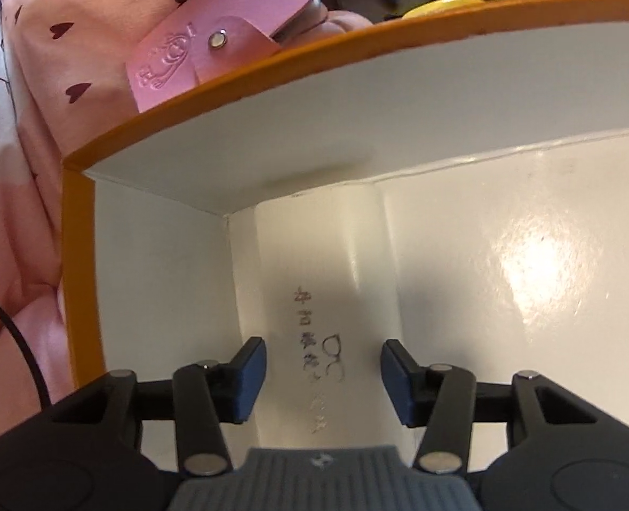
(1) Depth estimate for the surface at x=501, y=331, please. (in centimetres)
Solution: Roughly 17.9 centimetres.
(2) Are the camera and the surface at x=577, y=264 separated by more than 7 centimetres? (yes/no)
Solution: Yes.
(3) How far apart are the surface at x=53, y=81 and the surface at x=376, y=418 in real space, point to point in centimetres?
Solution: Roughly 24.7 centimetres.
